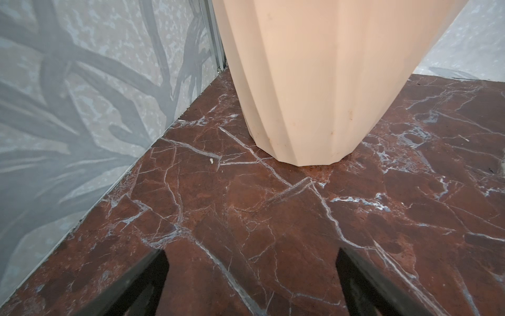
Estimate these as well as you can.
Operator: How far apart sideways are the gripper tips and the peach flower pot located at (314, 82), and in what direction? Round it.
Robot: 4 cm to the right
Operator: Compute the distance along the gripper's forward axis from the finger tips to the peach flower pot located at (314, 82). Round it.
Robot: roughly 7 cm
Operator: How far is the peach flower pot located at (314, 82) from the tool's pointing line, up or down, in the wrist camera image? Round it.
Robot: 8 cm up
